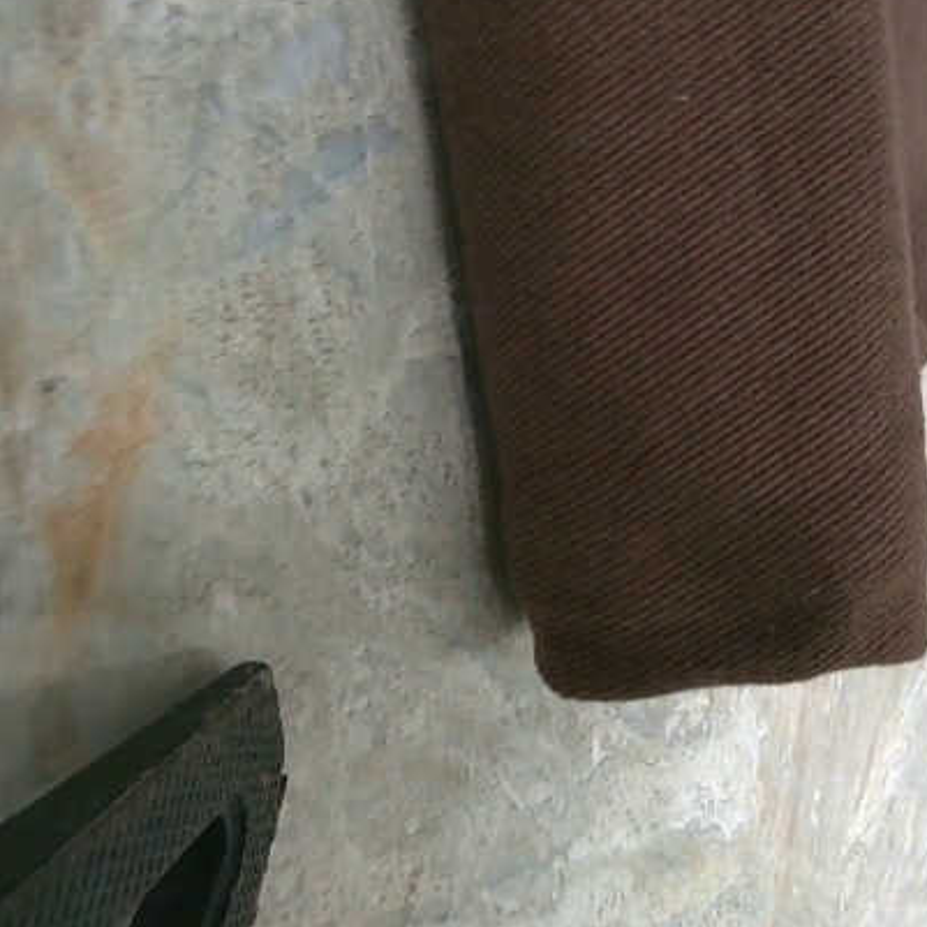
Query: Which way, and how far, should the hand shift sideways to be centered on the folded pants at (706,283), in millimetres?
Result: About 12 millimetres right.
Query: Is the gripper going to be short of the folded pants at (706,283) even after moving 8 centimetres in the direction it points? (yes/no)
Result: No.
